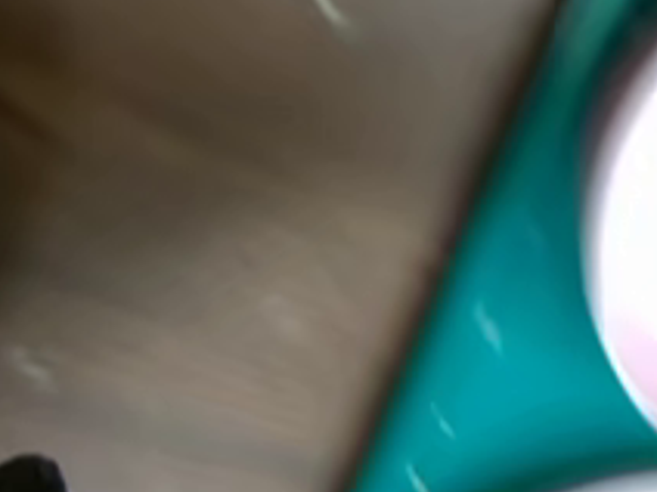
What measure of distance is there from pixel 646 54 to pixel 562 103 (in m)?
0.023

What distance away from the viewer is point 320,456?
267mm

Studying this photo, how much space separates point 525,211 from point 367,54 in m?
0.054

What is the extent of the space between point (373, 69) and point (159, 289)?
0.229 feet

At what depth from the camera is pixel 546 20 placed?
0.754 feet

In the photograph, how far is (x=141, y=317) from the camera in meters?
0.247

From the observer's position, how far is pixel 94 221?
237 mm

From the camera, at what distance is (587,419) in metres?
0.269

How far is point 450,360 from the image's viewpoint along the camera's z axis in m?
0.256

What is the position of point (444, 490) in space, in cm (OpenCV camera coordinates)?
(3.1, 6.4, 27.1)

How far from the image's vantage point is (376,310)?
25.3 centimetres

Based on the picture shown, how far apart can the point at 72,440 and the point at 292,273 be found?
0.208 ft

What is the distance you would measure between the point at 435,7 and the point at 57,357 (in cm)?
11.6

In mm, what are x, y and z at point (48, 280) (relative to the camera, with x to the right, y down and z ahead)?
(-59, 7, 241)

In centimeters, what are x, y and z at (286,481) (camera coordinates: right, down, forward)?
(-0.9, 5.9, 26.8)

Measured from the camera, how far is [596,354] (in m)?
0.262

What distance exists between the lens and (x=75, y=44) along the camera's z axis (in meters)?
0.223

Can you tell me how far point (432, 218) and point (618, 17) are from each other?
2.59 inches
